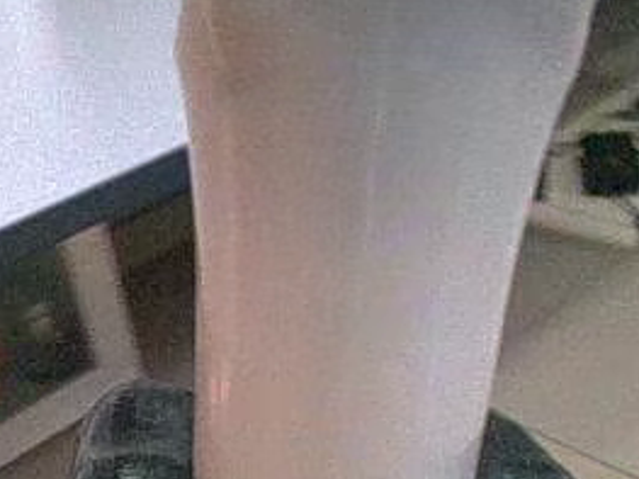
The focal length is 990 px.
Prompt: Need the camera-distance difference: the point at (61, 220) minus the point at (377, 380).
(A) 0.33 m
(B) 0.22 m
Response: (A)

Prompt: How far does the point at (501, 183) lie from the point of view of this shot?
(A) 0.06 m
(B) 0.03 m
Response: (A)

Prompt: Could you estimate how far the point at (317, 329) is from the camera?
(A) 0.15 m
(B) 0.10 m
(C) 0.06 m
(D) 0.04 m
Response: (C)

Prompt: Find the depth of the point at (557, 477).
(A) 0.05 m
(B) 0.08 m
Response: (B)

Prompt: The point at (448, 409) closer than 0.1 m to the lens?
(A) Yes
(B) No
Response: (A)

